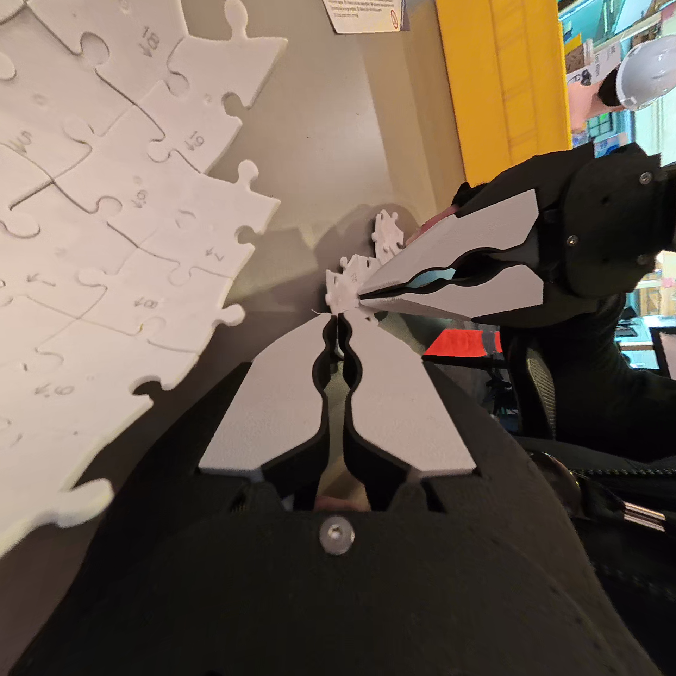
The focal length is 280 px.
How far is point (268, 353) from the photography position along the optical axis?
9.8 centimetres

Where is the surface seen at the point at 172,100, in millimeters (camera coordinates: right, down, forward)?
(-46, -66, 79)

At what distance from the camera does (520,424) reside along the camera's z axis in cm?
26.2

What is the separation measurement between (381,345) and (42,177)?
105 mm

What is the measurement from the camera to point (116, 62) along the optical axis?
73 millimetres

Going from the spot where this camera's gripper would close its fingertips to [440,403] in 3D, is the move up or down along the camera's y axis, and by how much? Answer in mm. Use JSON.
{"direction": "down", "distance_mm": 29}

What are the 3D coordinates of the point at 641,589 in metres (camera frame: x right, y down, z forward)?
(0.132, 0.109, 0.123)

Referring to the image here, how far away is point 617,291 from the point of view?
157 mm

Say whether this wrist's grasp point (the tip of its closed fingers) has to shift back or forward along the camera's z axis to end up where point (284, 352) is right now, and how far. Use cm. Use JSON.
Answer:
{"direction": "back", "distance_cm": 4.4}

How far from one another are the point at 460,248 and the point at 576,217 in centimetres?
5.8

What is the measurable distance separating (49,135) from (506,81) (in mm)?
406

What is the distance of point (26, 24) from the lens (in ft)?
0.211

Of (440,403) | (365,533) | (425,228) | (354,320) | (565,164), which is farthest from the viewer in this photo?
(425,228)

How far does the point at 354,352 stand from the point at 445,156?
0.313 m

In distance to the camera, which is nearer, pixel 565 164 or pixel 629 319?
pixel 565 164

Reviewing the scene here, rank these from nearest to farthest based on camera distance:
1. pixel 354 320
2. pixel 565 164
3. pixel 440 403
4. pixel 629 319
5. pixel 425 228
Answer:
1. pixel 440 403
2. pixel 354 320
3. pixel 565 164
4. pixel 425 228
5. pixel 629 319

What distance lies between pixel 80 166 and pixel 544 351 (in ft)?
1.146

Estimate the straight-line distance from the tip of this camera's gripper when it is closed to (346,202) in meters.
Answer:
0.079

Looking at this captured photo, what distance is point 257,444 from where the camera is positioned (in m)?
0.068

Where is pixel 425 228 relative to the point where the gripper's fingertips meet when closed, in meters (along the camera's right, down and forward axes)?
(0.056, -0.061, 0.041)

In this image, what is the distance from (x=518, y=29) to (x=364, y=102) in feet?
0.762

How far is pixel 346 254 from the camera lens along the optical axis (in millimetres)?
169

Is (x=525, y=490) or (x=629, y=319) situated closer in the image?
(x=525, y=490)

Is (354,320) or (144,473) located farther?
(354,320)

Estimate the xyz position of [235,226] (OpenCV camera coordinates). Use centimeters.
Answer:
(-2.9, -3.2, 8.1)

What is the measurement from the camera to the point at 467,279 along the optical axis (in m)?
0.167

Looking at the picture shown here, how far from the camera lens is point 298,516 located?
51 millimetres
